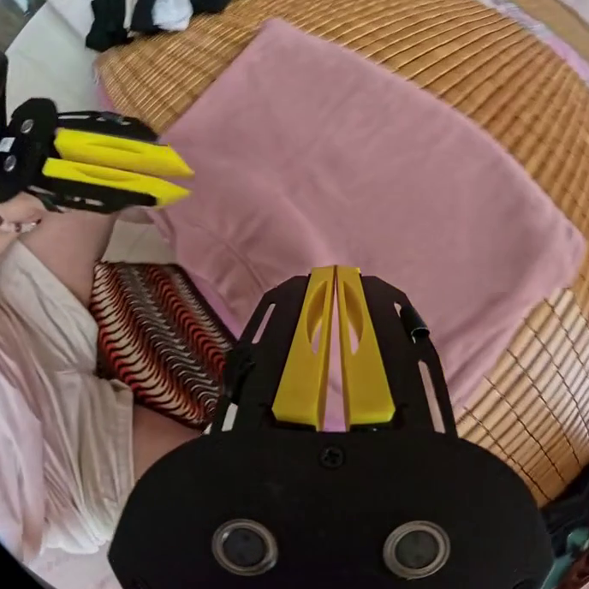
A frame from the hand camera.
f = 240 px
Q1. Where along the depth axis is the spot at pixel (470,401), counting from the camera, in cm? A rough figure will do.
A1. 20 centimeters

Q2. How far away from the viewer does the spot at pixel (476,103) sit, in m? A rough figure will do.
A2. 0.19 meters

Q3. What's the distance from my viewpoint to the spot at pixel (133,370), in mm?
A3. 312 millimeters

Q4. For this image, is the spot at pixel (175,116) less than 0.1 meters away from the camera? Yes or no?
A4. no

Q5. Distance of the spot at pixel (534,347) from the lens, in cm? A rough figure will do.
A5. 18 centimeters

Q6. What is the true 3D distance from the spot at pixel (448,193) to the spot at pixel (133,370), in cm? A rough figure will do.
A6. 45 centimeters

